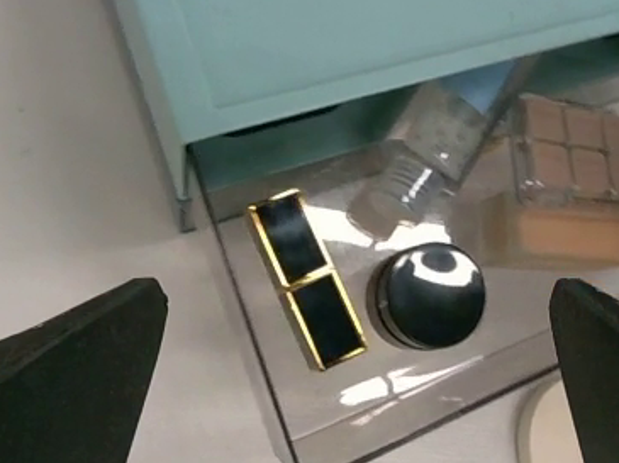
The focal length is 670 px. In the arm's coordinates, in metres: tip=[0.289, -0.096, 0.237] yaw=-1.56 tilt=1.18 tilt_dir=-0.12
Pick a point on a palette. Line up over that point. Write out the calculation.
Palette: pixel (579, 153)
Where the gripper would land: (262, 361)
Gap right in the picture ≈ 0.126 m
Gap up in the picture ≈ 0.086 m
Picture right, in the arm's axes = (cos(yaw), sin(yaw)) = (cos(-1.56), sin(-1.56)) = (0.011, -1.000)
Picture up, in the arm's axes = (-sin(yaw), cos(yaw)) = (1.000, 0.011)
Move = gap right * picture right + gap up * picture up = 0.126 * (0.011, -1.000) + 0.086 * (1.000, 0.011) = (0.087, -0.125) m
New position = tip + move = (0.289, -0.096) + (0.087, -0.125) = (0.376, -0.221) m
Distance to move = sqrt(0.087^2 + (-0.125)^2) = 0.152 m
Lined up before the move (within 0.02 m)? 0.152 >= 0.02, so no
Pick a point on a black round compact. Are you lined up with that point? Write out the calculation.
Black round compact: pixel (428, 292)
Where the gripper would land: (262, 361)
Gap right in the picture ≈ 0.055 m
Gap up in the picture ≈ 0.021 m
Picture right, in the arm's axes = (cos(yaw), sin(yaw)) = (cos(-1.56), sin(-1.56)) = (0.011, -1.000)
Picture up, in the arm's axes = (-sin(yaw), cos(yaw)) = (1.000, 0.011)
Move = gap right * picture right + gap up * picture up = 0.055 * (0.011, -1.000) + 0.021 * (1.000, 0.011) = (0.022, -0.055) m
New position = tip + move = (0.289, -0.096) + (0.022, -0.055) = (0.311, -0.151) m
Distance to move = sqrt(0.022^2 + (-0.055)^2) = 0.059 m
Lined up (within 0.02 m)? 0.059 >= 0.02, so no
